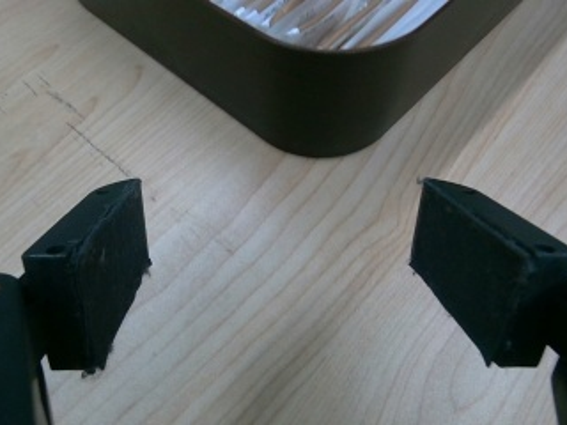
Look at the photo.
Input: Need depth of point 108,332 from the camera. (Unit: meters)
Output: It's 0.080 metres away.
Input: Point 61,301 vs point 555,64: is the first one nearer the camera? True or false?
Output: True.
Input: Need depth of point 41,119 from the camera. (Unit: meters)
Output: About 0.203 metres from the camera.
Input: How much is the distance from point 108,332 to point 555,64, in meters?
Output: Roughly 0.255 metres in a straight line.
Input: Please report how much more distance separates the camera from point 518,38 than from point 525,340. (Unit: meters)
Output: About 0.151 metres further away.
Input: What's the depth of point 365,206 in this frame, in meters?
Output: 0.178 metres from the camera.
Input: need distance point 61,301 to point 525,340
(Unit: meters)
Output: Just about 0.090 metres.
